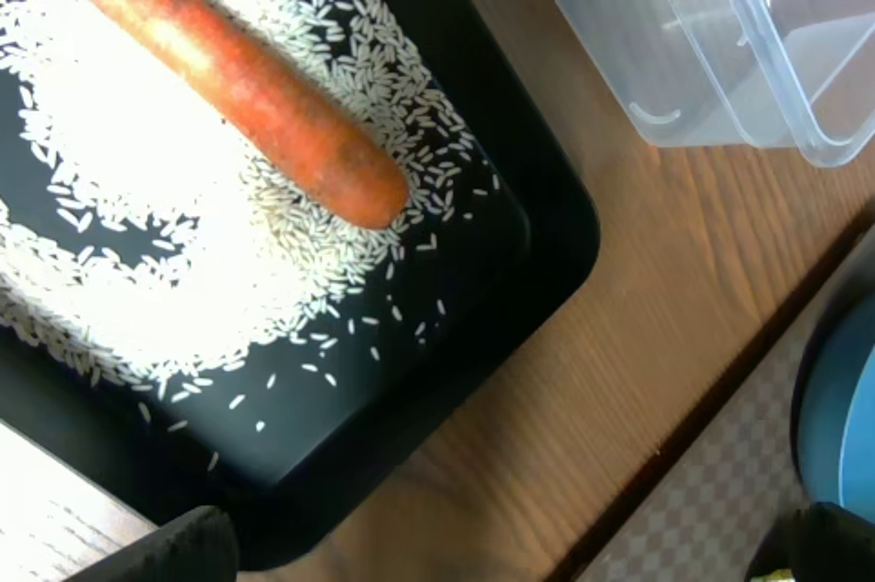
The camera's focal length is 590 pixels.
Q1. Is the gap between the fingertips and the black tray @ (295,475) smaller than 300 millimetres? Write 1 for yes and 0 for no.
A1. 1

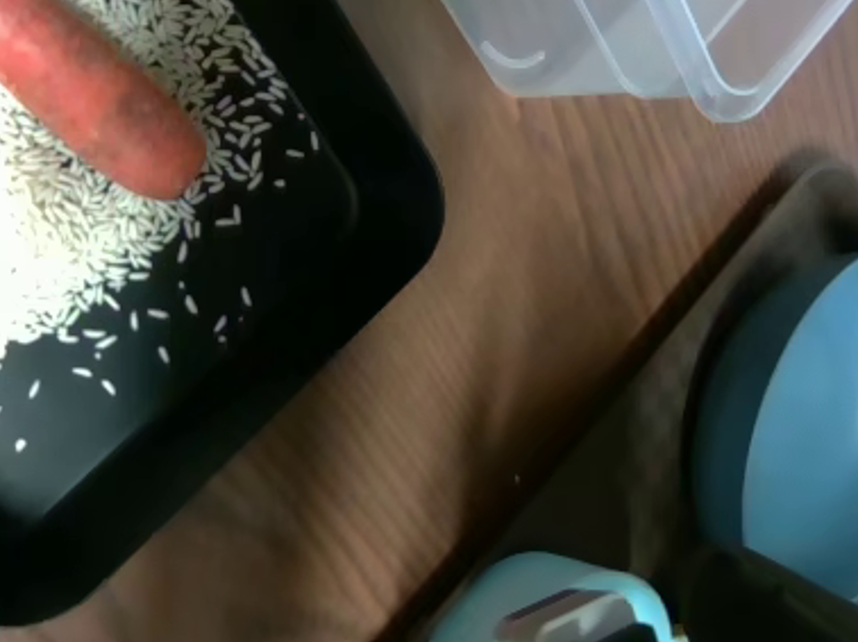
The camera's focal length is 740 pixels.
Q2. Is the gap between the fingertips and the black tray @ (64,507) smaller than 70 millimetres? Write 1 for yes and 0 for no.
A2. 0

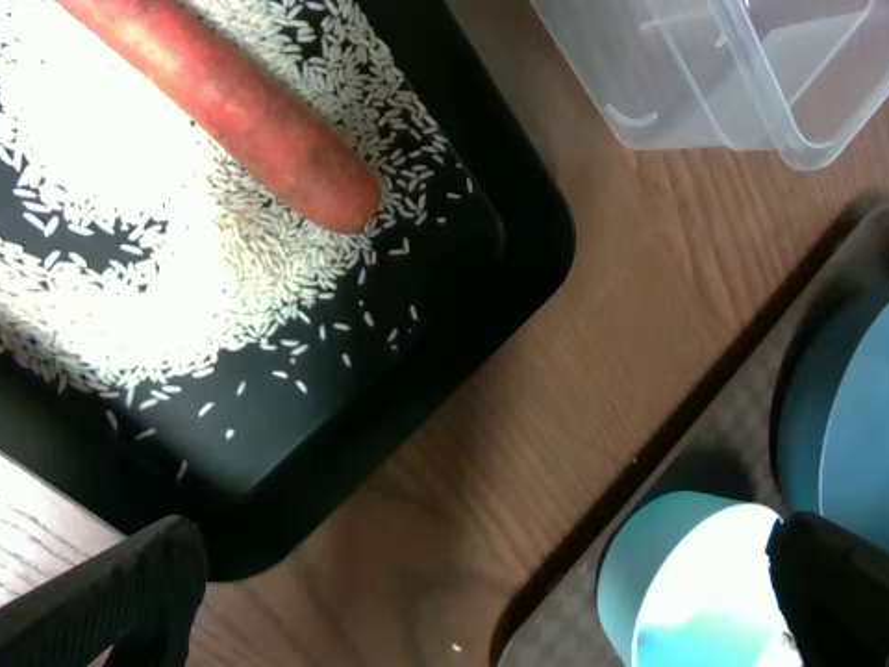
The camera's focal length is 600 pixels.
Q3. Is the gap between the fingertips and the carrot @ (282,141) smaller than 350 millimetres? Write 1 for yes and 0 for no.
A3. 1

